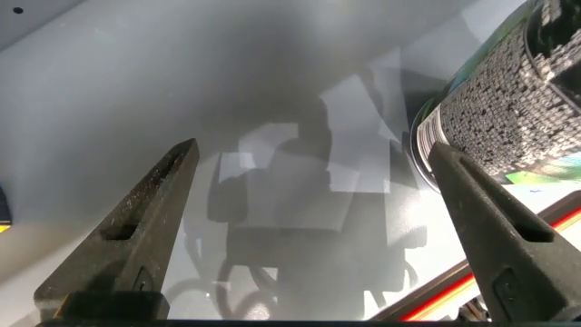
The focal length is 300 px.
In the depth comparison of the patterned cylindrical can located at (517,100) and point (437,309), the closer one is the patterned cylindrical can located at (517,100).
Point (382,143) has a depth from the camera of seventeen centimetres.
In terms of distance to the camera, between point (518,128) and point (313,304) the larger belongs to point (313,304).
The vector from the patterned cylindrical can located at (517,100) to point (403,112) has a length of nine centimetres.
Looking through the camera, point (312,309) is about sixteen centimetres away.
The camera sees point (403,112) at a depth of seventeen centimetres.
